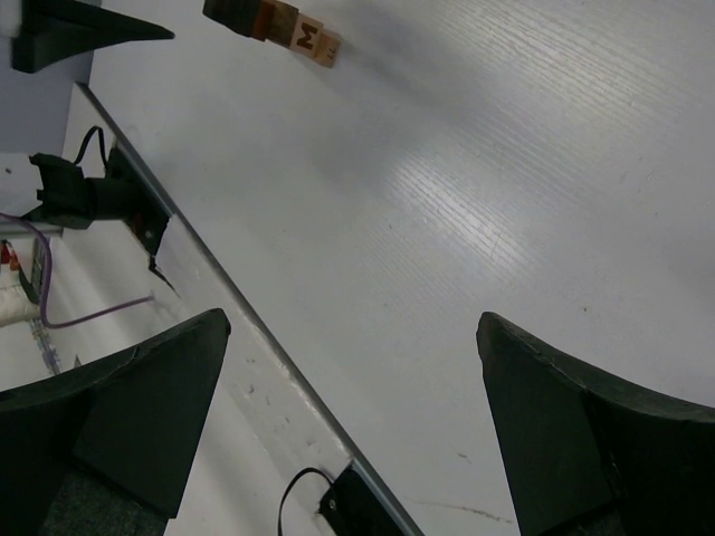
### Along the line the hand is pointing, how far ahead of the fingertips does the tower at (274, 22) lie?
29.7 cm

